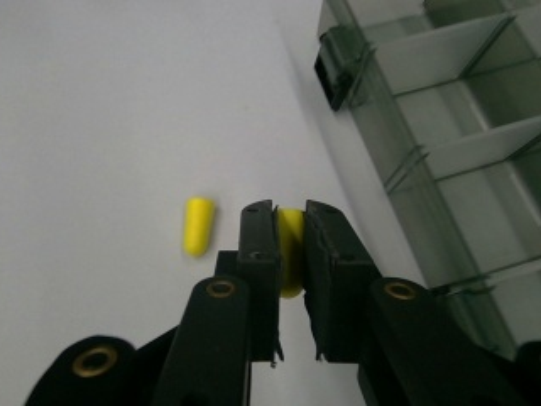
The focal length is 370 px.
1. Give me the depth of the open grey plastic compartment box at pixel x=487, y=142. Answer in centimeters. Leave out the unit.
14.5
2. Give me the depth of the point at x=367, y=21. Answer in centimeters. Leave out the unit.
20.6
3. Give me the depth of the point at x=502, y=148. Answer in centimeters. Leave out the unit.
15.9
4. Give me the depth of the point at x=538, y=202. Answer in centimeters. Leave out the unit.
16.9
